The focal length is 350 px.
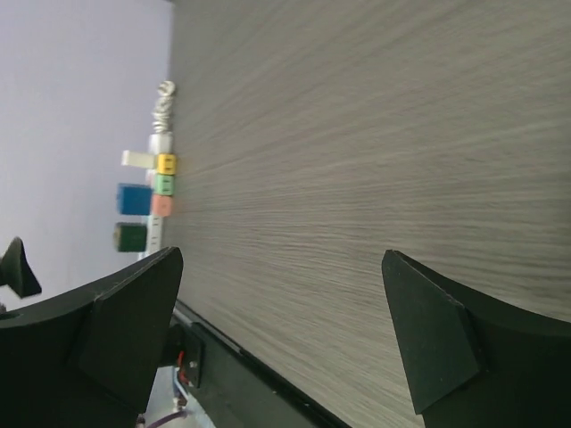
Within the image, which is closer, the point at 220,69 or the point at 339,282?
the point at 339,282

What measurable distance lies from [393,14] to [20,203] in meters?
0.786

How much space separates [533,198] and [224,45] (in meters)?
0.470

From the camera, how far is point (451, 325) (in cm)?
8.6

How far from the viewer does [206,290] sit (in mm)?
523

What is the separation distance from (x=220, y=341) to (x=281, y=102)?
0.313 m

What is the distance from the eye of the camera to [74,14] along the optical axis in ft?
2.463

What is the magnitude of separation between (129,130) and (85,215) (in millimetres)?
218

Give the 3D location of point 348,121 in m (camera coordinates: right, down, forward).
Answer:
(0.049, -0.073, 0.277)

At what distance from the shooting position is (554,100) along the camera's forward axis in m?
0.160

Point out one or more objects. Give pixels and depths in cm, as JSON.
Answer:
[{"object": "socket", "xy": [158, 229], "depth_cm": 76.1}]

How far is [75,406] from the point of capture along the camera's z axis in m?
0.077

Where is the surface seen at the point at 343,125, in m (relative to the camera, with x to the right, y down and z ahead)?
(0.045, -0.071, 0.282)

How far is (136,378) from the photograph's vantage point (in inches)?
4.18

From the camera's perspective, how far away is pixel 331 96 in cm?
29.6

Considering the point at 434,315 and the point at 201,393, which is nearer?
the point at 434,315

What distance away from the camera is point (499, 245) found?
17.7cm

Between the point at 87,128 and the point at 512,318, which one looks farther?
the point at 87,128
